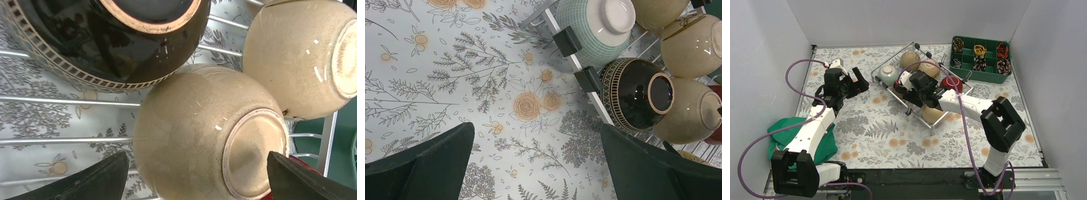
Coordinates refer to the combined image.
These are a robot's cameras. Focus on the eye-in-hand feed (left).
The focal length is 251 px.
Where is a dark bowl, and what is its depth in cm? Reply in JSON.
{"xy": [116, 21], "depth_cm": 9.7}
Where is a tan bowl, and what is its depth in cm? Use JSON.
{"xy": [205, 138], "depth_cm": 13.7}
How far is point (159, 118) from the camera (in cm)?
15.2
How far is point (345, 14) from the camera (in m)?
0.178
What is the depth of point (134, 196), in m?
0.226
